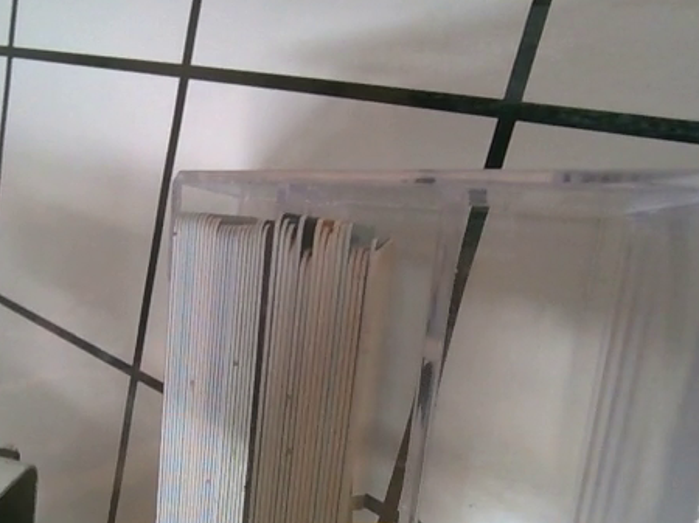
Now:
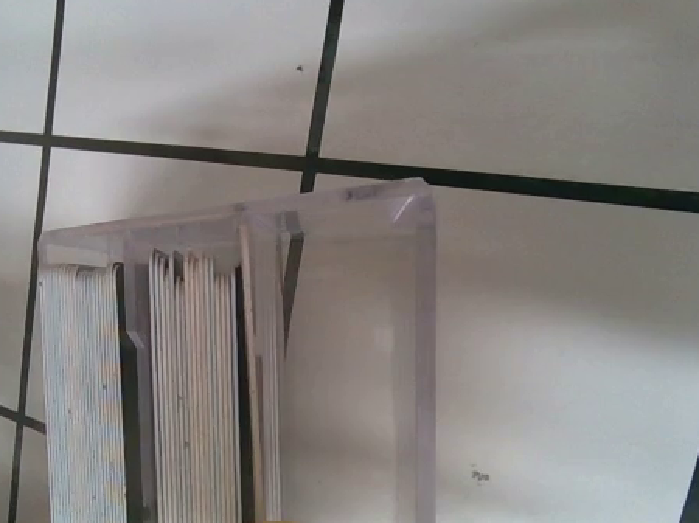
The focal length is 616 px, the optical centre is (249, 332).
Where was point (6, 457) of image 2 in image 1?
[118, 411]
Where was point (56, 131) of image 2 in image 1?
[196, 60]
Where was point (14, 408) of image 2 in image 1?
[129, 362]
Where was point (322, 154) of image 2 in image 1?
[527, 97]
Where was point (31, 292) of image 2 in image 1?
[156, 241]
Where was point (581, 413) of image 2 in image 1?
out of view
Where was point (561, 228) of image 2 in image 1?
out of view
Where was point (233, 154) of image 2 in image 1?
[409, 94]
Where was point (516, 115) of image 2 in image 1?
out of view
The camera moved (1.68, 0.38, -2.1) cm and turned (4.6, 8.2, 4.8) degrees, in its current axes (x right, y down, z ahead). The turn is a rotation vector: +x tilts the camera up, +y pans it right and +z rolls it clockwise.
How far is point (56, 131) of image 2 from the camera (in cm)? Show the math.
Same point in image 1: (196, 60)
Lens distortion: small
Corrected for the turn = (196, 60) rotated by (-4.6, -8.2, -4.8) degrees = (88, 120)
Disparity in x = 88 - 56 = 32 px
Pixels from centre = 88 - 249 = -161 px
Depth = (focal length · move right - pixels from centre · move ahead) / disparity = (616 · 1.68 - (-161) · (-2.1)) / 32 = (1034.88 - 338.1) / 32 = 696.78 / 32 = 21.8 cm
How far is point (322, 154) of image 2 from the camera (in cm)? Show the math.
Same point in image 1: (527, 97)
Lens distortion: small
Corrected for the turn = (527, 97) rotated by (-4.6, -8.2, -4.8) degrees = (404, 145)
Disparity in x = 404 - 322 = 82 px
Pixels from centre = 404 - 249 = 155 px
Depth = (focal length · move right - pixels from centre · move ahead) / disparity = (616 · 1.68 - 155 · (-2.1)) / 82 = (1034.88 - (-325.5)) / 82 = 1360.38 / 82 = 16.6 cm
